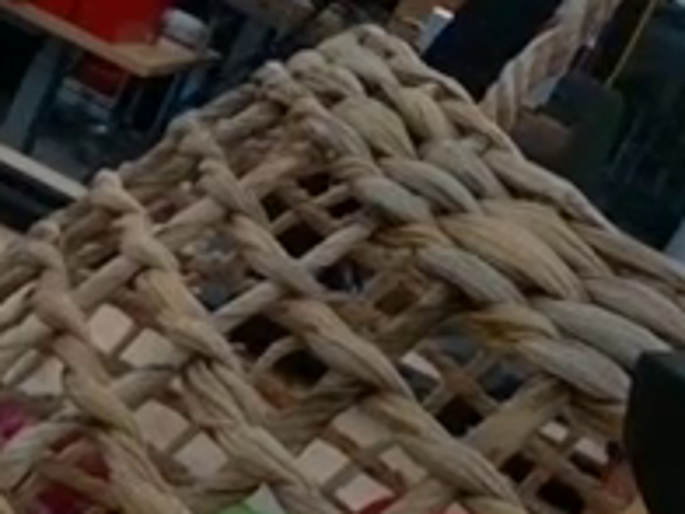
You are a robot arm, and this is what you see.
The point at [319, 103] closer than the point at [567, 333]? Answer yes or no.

No

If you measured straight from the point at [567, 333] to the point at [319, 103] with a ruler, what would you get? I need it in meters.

0.066 m

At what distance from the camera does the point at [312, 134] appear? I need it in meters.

0.205 m

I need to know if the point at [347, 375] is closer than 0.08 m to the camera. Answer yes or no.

No

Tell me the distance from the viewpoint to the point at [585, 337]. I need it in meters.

0.180 m

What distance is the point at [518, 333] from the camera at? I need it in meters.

0.179 m

